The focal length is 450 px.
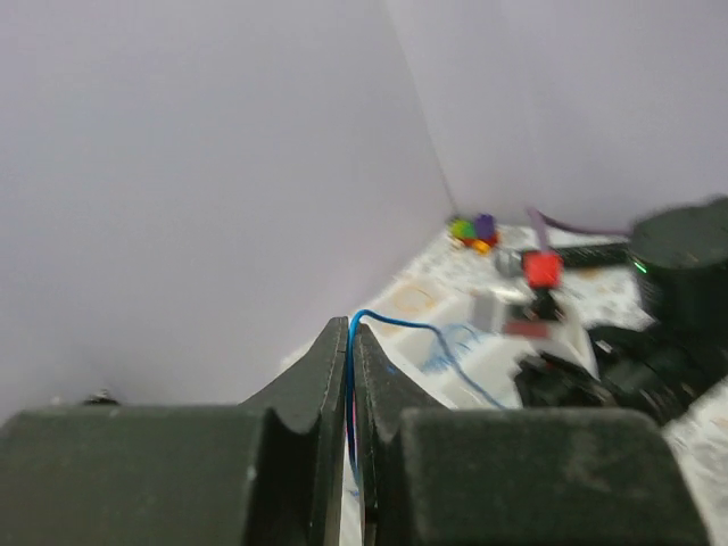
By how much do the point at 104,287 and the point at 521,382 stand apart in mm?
571

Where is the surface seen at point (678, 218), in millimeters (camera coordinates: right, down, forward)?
(188, -34, 256)

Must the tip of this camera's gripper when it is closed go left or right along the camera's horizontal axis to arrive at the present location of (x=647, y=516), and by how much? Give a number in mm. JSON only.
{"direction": "right", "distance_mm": 21}

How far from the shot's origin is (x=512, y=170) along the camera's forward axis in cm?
90.9

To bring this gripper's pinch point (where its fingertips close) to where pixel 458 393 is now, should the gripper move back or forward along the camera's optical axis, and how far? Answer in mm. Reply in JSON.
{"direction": "forward", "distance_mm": 421}

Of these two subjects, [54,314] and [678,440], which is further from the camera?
[54,314]

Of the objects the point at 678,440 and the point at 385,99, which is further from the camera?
the point at 385,99

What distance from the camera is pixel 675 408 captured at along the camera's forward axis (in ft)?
0.858

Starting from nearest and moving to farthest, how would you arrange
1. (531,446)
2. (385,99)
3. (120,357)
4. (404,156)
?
(531,446) → (120,357) → (385,99) → (404,156)

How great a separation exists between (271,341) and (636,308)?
58.9cm

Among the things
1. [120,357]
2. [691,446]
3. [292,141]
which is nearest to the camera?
[691,446]

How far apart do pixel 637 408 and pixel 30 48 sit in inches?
28.08

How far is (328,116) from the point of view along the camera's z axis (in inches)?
32.32

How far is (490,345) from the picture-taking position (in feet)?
1.947

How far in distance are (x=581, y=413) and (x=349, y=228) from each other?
865 mm

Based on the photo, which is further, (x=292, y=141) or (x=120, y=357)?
(x=292, y=141)

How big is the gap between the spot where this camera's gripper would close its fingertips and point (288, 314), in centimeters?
68.9

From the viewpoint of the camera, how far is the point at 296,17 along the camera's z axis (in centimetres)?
74.7

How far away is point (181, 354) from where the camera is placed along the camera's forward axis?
2.317 feet

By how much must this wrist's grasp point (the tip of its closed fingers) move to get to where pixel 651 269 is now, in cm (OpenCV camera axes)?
(16.6, -2.3, 9.6)

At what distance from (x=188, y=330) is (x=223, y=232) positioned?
0.545ft

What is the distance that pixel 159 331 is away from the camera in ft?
2.231

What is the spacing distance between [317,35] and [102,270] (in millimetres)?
529

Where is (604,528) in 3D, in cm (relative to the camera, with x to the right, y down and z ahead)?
(1.6, 1.6, 2.9)

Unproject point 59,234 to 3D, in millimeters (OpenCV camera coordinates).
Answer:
(-387, -55, 578)

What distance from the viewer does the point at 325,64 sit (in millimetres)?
799

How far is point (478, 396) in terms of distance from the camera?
582 mm
